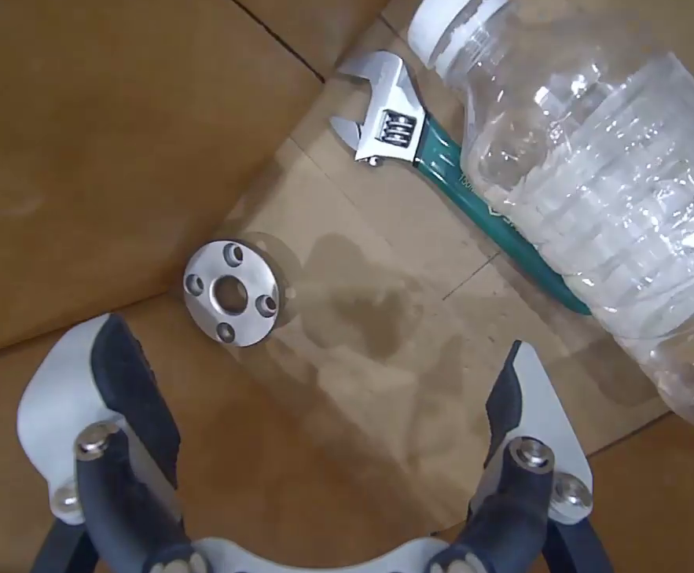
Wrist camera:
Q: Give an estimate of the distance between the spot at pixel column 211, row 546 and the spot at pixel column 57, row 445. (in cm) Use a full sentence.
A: The distance of the spot at pixel column 211, row 546 from the spot at pixel column 57, row 445 is about 4.7 cm.
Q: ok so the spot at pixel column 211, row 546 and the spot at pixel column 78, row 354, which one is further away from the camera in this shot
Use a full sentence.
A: For the spot at pixel column 211, row 546 versus the spot at pixel column 78, row 354, the deeper object is the spot at pixel column 78, row 354.
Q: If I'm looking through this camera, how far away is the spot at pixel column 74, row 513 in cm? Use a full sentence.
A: The spot at pixel column 74, row 513 lies at roughly 7.4 cm from the camera.
